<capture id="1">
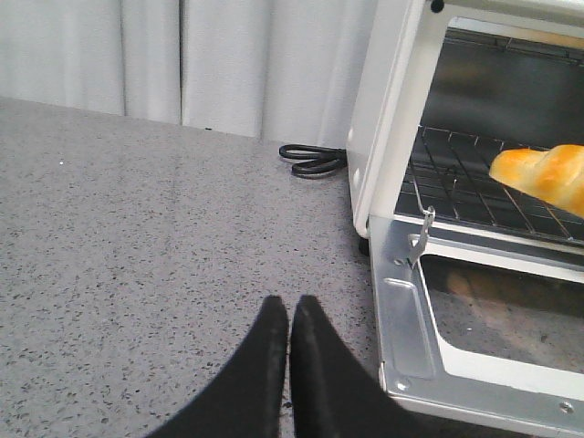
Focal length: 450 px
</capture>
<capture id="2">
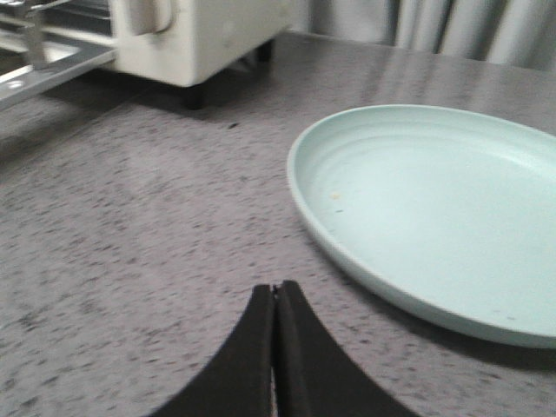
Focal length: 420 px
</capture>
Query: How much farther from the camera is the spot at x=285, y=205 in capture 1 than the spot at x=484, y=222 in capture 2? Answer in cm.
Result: 18.6 cm
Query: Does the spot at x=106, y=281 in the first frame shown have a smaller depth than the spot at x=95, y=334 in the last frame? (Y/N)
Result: N
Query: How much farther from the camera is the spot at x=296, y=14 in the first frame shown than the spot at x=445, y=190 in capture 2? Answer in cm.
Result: 26.8 cm
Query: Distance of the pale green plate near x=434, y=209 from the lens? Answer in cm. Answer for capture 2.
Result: 24.9 cm
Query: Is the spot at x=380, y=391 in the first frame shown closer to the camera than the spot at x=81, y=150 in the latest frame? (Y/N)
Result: Y
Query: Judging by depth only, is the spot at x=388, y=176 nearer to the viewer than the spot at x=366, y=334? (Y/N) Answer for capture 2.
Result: N
